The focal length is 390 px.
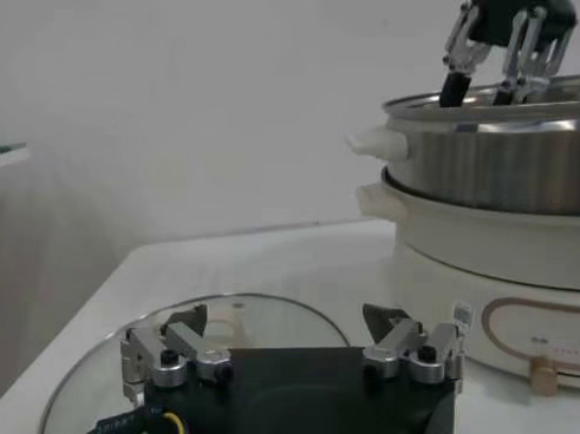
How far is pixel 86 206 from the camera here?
696mm

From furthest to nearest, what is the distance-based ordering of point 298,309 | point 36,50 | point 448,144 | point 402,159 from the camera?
point 36,50 → point 298,309 → point 402,159 → point 448,144

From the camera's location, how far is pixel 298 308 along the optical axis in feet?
1.481

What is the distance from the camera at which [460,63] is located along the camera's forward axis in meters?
0.370

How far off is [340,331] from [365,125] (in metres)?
0.387

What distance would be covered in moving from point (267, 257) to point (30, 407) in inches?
13.97

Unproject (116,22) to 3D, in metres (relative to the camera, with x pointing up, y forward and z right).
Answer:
(0.308, 0.599, -0.276)

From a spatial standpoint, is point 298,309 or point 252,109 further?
point 252,109

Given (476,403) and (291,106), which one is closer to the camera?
(476,403)

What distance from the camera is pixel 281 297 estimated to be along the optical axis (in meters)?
0.473

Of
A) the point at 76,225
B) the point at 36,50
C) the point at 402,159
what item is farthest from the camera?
the point at 76,225

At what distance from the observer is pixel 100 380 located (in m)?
0.365

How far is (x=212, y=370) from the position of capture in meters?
0.161

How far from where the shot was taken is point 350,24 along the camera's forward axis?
611 millimetres

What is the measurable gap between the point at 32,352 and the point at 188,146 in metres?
0.580

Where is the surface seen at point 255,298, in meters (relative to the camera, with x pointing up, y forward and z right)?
(-0.102, 0.480, -0.043)

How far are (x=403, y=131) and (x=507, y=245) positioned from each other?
12.1 centimetres

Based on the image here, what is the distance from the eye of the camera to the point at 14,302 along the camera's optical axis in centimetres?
75.9

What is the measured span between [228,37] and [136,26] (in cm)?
14.8

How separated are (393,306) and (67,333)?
391 mm

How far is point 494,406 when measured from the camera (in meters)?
0.304

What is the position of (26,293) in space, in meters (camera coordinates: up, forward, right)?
(-0.155, 0.752, -0.538)

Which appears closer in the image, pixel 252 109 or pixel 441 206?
pixel 441 206
